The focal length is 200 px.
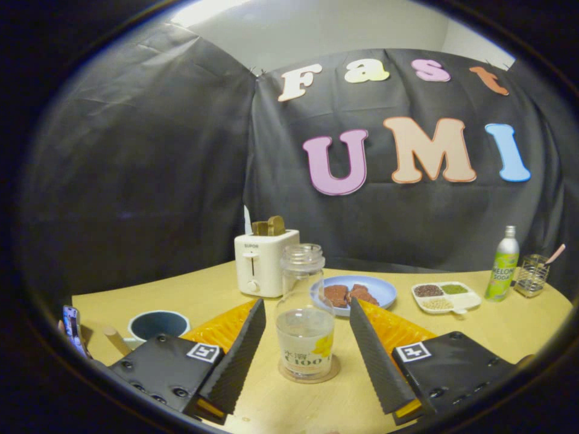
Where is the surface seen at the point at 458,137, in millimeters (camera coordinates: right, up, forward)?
(659, 385, 511)

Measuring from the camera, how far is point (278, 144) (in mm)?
1083

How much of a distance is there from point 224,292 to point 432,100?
46.06 inches

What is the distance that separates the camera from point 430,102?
22.54 inches

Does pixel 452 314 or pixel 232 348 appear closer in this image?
pixel 232 348

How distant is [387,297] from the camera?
33.8 centimetres

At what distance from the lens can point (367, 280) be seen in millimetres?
428

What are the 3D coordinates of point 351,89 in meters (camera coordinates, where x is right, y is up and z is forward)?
(0.303, 0.795, 0.812)

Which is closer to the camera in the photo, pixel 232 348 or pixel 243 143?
pixel 232 348

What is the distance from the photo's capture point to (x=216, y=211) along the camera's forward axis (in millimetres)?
1020

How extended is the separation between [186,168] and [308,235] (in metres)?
0.707

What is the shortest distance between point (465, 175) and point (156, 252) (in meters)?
1.286

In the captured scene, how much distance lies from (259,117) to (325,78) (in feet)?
1.776

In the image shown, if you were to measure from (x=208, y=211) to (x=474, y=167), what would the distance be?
123.5cm

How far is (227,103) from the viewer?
3.415 feet

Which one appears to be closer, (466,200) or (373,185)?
(466,200)

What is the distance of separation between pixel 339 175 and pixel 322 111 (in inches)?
17.44

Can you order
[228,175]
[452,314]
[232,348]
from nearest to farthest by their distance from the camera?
[232,348]
[452,314]
[228,175]

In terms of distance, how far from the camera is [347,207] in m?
0.812

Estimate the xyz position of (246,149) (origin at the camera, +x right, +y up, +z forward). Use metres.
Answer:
(-0.295, 0.521, 1.244)

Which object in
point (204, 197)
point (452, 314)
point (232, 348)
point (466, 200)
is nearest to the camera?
point (232, 348)

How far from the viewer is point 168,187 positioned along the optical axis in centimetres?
76.1

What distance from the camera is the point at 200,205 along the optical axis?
3.041 feet
